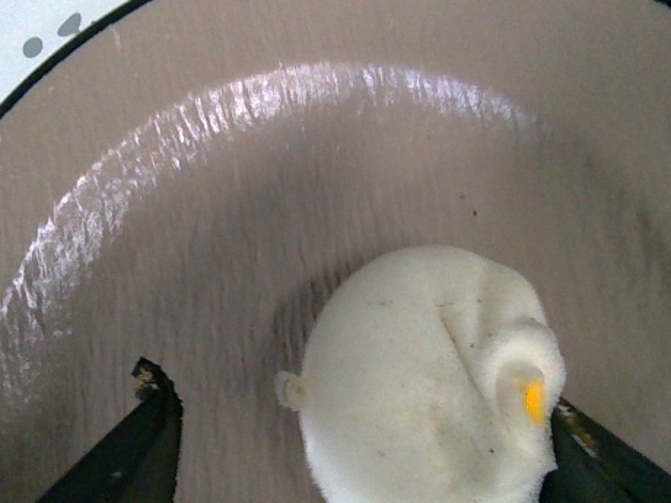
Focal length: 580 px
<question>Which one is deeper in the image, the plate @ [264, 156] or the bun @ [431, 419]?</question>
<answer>the plate</answer>
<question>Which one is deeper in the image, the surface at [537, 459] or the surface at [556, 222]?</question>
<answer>the surface at [556, 222]</answer>
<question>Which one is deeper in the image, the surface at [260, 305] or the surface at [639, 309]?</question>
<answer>the surface at [260, 305]</answer>
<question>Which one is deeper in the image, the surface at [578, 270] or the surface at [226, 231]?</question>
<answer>the surface at [226, 231]</answer>
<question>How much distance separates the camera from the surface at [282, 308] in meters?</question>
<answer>0.140 m</answer>
